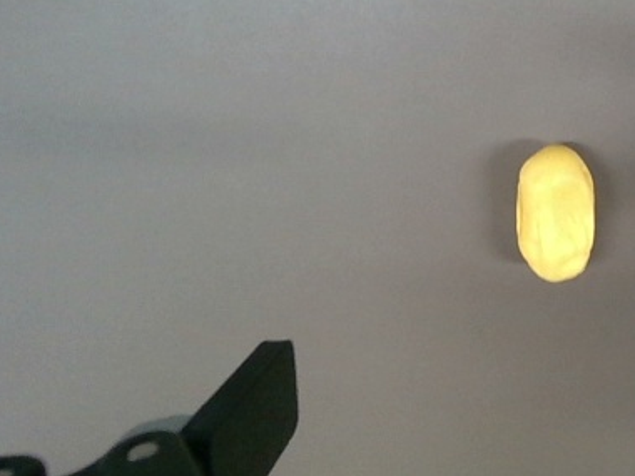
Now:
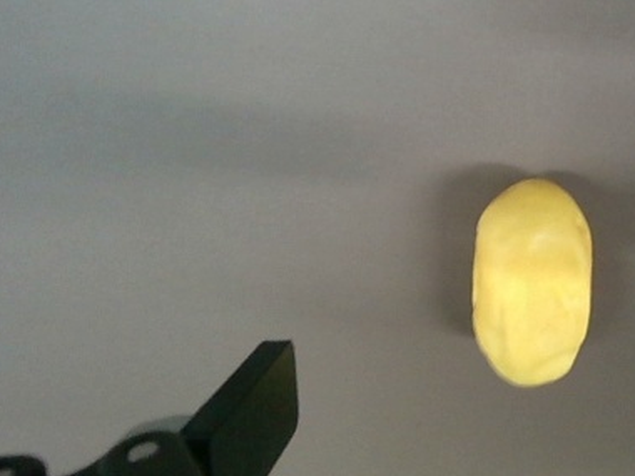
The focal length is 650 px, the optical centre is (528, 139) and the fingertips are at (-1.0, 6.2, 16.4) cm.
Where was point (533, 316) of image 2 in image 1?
[557, 228]
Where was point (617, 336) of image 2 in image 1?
[615, 254]
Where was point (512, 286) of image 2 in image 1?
[543, 209]
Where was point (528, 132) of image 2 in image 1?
[553, 118]
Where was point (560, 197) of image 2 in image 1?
[572, 155]
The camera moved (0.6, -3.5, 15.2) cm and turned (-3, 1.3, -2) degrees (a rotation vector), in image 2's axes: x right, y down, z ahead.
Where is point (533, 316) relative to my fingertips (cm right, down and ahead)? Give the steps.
Match in image 1: (557, 228)
Lens distortion: small
Without the rotation = (557, 228) rotated by (3, -1.3, 2) degrees = (540, 194)
Parallax in y = 194 − 316 = -122 px
Pixels from centre = 194 − 139 = 55 px
Depth = (focal length × move down − pixels from centre × move ahead) / parallax = (650 × (-3.5) − 55 × 15.2) / (-122) = (-2275 − 836) / (-122) = -3111 / (-122) = 25.5 cm
Right of the camera = (x − centre x) × depth / focal length = (533 − 528) × 25.5 / 650 = 0.2 cm
Down from the camera = (y − centre y) × depth / focal length = (316 − 139) × 25.5 / 650 = 6.9 cm
From the fingertips = (right, down, depth) − fingertips = (0.2, 6.9, 25.5) − (-1.0, 6.2, 16.4) = (1.2, 0.7, 9.1) cm
Would closing now pinch that exact spot? no
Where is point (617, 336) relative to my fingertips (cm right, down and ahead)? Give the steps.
Match in image 1: (615, 254)
Lens distortion: small
Without the rotation = (615, 254) rotated by (3, -1.3, 2) degrees = (596, 222)
Parallax in y = 222 − 336 = -114 px
Pixels from centre = 222 − 139 = 83 px
Depth = (focal length × move down − pixels from centre × move ahead) / parallax = (650 × (-3.5) − 83 × 15.2) / (-114) = (-2275 − 1261.6) / (-114) = -3536.6 / (-114) = 31.0 cm
Right of the camera = (x − centre x) × depth / focal length = (617 − 528) × 31.0 / 650 = 4.2 cm
Down from the camera = (y − centre y) × depth / focal length = (336 − 139) × 31.0 / 650 = 9.4 cm
From the fingertips = (right, down, depth) − fingertips = (4.2, 9.4, 31.0) − (-1.0, 6.2, 16.4) = (5.2, 3.2, 14.6) cm
Would closing now pinch that exact spot? no
